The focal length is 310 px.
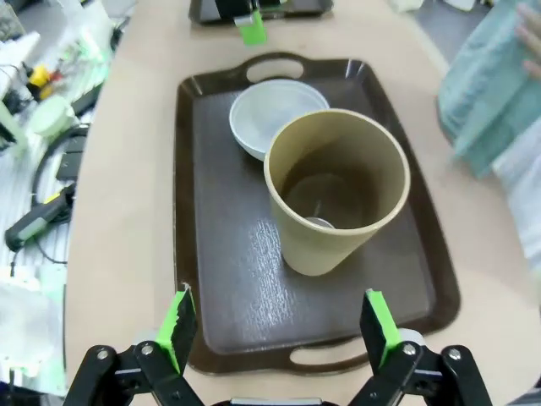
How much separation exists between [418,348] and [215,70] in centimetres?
47.4

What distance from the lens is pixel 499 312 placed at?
0.280 meters

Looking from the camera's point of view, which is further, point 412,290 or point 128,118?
point 128,118

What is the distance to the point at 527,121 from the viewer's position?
0.822 feet

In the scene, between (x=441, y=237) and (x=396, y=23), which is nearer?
(x=441, y=237)

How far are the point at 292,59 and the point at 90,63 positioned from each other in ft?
2.141

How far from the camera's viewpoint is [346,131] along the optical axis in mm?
209

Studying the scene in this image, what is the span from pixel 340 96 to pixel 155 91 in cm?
28.4

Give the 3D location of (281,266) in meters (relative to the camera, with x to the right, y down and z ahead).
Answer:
(0.008, 0.059, 0.313)

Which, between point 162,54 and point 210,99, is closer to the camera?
point 210,99

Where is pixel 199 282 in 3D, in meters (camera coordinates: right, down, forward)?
(-0.079, 0.076, 0.308)

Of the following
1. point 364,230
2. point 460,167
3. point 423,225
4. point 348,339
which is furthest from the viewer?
point 460,167

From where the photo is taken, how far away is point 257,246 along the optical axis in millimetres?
323

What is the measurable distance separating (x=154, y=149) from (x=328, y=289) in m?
0.285

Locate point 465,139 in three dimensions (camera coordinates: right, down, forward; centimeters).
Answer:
(24.7, -9.1, 33.8)

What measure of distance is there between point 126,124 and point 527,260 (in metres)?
0.596

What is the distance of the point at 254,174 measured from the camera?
36.0cm

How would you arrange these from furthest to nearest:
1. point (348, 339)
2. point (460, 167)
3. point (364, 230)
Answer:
1. point (460, 167)
2. point (348, 339)
3. point (364, 230)

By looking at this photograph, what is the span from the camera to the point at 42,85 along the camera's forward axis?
63.1cm

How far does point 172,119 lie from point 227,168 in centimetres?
12.8

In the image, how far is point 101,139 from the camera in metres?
0.402

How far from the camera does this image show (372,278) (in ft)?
0.999

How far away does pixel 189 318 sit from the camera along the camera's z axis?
123 mm
